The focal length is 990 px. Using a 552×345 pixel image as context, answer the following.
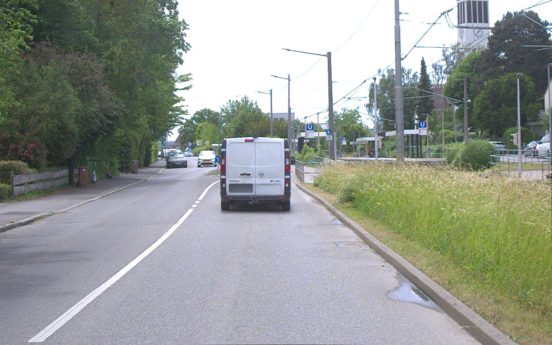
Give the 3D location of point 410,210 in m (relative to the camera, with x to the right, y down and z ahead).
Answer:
(2.48, 0.74, 17.84)

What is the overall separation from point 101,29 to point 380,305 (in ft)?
126

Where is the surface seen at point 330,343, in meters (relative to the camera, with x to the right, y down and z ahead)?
(0.45, 1.39, 7.92)

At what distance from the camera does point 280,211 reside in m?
25.3

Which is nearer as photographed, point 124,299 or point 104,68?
point 124,299

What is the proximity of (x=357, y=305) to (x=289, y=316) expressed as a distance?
1.02 m

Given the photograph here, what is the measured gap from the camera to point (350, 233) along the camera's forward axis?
18571 mm

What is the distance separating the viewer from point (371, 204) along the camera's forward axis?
2241 cm

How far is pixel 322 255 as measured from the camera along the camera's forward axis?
14.8m

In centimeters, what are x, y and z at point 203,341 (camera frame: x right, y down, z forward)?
(-58, 140, 806)

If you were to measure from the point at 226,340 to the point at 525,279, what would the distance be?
338cm

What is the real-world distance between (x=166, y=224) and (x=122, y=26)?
28421mm

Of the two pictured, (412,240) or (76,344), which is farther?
(412,240)

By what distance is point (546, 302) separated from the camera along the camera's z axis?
28.9 ft

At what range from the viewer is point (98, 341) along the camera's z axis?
26.0ft

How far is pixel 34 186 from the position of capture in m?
33.2

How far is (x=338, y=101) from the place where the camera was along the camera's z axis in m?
75.3

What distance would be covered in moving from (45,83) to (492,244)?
28.5 metres

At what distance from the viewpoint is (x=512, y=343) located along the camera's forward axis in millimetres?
7399

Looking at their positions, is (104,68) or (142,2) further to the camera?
(142,2)

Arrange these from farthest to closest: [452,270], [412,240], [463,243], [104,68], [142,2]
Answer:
[142,2] → [104,68] → [412,240] → [463,243] → [452,270]

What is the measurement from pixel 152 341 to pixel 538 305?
3490 mm

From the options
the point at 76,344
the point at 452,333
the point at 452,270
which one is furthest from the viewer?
the point at 452,270
